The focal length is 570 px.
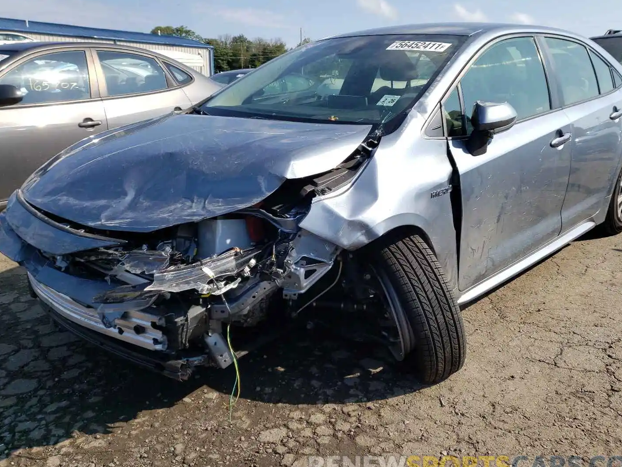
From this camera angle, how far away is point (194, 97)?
19.8 feet

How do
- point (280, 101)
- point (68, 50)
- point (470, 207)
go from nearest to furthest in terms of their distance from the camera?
point (470, 207) < point (280, 101) < point (68, 50)

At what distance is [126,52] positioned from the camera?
18.8ft

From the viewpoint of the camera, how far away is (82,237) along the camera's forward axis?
2.34 m

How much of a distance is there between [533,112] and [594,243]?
76.2 inches

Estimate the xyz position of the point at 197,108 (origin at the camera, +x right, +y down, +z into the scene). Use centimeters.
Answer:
(-73, -81, 369)

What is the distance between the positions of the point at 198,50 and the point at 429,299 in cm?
3587

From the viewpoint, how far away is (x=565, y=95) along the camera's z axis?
3.68 m

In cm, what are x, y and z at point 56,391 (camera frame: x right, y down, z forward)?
(-122, 76, 275)

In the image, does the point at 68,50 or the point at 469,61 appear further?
the point at 68,50

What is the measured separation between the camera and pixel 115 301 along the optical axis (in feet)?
7.16

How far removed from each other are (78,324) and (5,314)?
1.29 m

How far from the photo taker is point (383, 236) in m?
2.51

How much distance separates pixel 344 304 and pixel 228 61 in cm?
5111

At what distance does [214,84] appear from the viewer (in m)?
6.54

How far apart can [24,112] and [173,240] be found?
10.9ft

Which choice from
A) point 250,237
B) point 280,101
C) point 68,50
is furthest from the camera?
point 68,50

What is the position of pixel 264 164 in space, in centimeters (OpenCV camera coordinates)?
(-20, -29, 237)

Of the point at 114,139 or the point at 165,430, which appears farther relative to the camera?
the point at 114,139

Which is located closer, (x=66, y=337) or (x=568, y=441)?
(x=568, y=441)

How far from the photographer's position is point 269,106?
333cm

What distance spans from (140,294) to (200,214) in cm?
38

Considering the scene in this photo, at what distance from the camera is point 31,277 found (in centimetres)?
289
